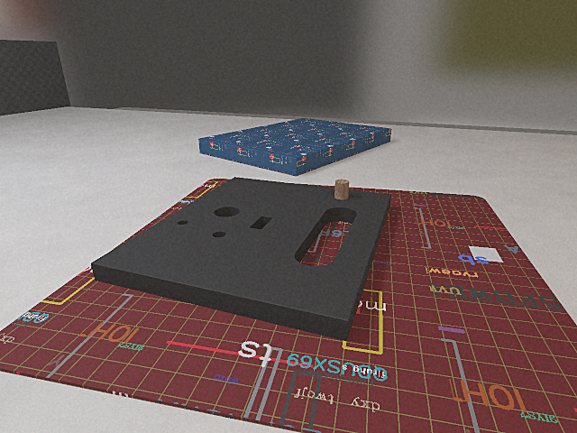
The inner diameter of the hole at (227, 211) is 22 millimeters.
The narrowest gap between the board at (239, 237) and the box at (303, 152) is 68 millimeters.
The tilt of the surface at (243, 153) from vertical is 0 deg.
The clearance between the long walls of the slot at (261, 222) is 10 millimeters.
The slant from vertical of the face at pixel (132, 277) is 1 deg.
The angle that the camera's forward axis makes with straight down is 67 deg.
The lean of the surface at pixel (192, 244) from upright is 90 deg.
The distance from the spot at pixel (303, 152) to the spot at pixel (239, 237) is 227 millimeters.
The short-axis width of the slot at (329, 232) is 26 millimeters.
